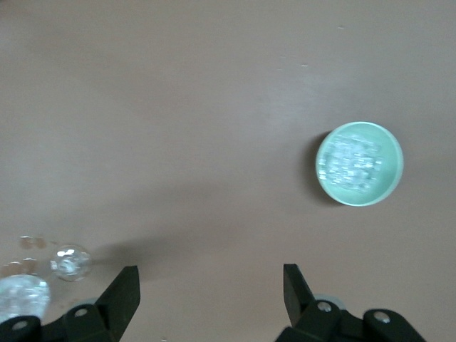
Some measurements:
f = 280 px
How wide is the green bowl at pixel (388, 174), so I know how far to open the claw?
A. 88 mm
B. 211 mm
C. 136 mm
C
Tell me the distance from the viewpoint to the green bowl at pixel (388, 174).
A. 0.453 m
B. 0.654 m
A
